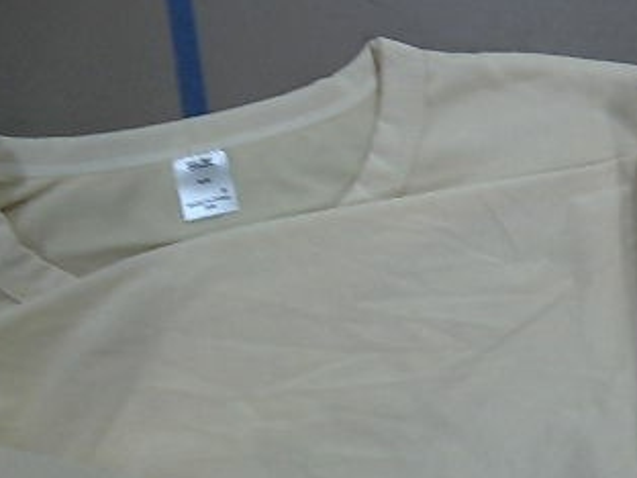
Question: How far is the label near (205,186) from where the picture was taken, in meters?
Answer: 0.375 m

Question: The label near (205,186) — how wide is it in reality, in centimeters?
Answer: 2.1 cm

